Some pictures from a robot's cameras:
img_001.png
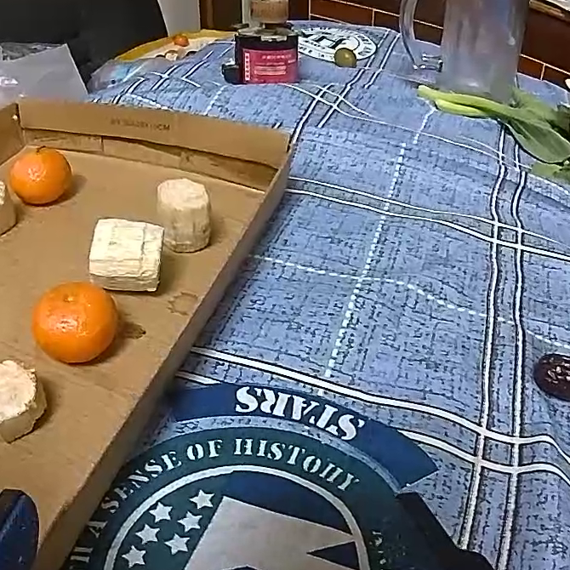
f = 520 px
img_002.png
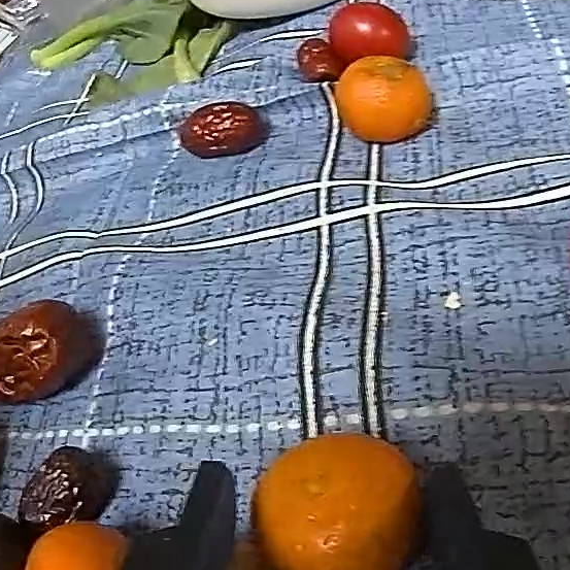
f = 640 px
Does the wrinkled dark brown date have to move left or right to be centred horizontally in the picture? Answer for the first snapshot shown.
Left.
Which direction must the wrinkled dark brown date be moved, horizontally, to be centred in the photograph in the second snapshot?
Right.
